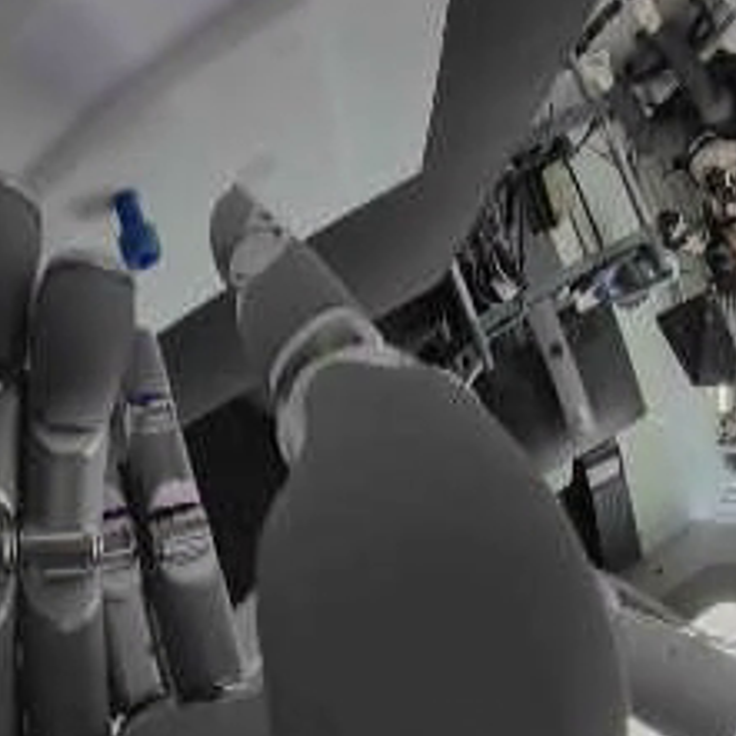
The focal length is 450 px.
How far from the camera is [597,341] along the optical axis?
1.39 m

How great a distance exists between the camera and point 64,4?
0.226 ft

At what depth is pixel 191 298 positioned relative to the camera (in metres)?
0.26

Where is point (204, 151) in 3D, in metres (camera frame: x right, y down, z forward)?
(-0.054, -0.063, 0.146)

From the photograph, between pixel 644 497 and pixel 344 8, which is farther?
pixel 644 497

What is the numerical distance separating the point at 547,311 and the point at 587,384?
242mm

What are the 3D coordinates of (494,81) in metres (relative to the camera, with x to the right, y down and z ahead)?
(0.067, -0.113, 0.212)

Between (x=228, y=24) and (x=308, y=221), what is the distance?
0.15 metres

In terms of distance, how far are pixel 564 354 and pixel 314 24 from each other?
4.218ft

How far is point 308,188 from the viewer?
219 mm

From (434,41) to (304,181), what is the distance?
3.19 inches

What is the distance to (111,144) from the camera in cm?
11.4

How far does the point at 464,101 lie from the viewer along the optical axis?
0.717 feet

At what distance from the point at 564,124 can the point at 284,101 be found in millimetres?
1338

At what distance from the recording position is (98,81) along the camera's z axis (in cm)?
9.3

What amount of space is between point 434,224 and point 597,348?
1190mm

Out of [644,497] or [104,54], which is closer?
[104,54]

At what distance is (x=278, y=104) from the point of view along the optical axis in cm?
14.8

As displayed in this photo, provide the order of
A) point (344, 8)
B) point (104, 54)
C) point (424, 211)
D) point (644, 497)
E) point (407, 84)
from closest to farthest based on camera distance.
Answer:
point (104, 54), point (344, 8), point (407, 84), point (424, 211), point (644, 497)

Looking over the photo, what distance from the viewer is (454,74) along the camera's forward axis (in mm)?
192

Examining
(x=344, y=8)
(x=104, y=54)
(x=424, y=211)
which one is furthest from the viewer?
(x=424, y=211)

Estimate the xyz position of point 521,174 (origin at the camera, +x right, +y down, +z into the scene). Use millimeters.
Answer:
(499, -489, 1389)
